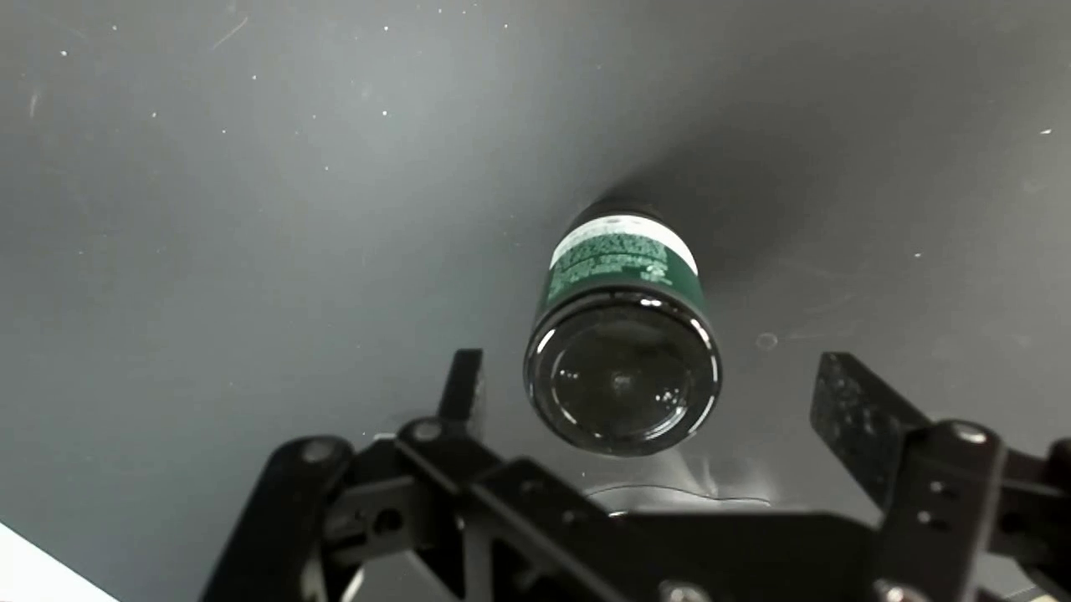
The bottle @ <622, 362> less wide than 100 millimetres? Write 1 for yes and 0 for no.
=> 1
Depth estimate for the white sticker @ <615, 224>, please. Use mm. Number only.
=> 229
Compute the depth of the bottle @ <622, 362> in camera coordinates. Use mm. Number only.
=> 186
